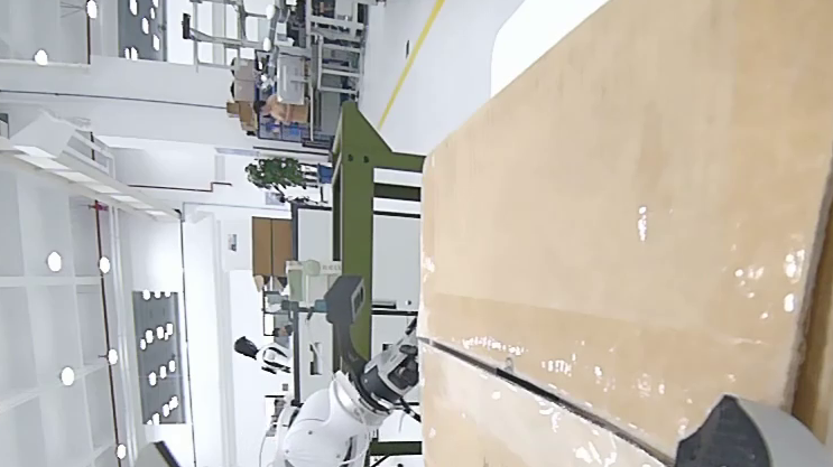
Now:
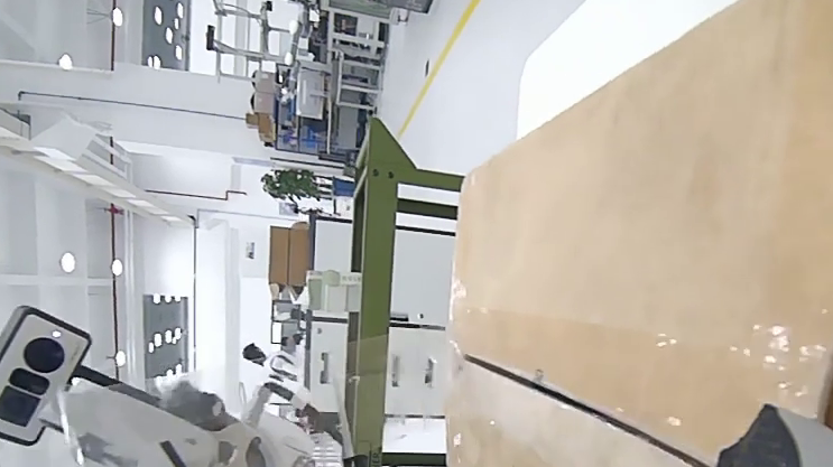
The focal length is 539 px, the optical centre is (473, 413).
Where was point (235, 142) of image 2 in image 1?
[218, 132]
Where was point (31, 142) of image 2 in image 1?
[11, 141]
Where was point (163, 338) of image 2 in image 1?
[154, 335]
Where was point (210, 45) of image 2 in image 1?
[186, 34]
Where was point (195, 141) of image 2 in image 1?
[177, 133]
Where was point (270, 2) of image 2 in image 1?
out of view
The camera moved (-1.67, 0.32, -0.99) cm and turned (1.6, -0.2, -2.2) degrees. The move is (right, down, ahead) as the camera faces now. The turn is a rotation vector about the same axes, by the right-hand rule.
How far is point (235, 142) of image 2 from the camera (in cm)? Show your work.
Match in image 1: (218, 132)
Lens distortion: small
Corrected for the turn = (218, 132) rotated by (-1.6, 0.2, 2.2) degrees = (234, 142)
Disparity in x = 234 - 235 = -1 px, too small to triangulate
Estimated depth ≈ 545.0 cm
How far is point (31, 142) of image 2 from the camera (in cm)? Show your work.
Match in image 1: (11, 141)
Lens distortion: too large to triangulate
Estimated depth ≈ 479.9 cm
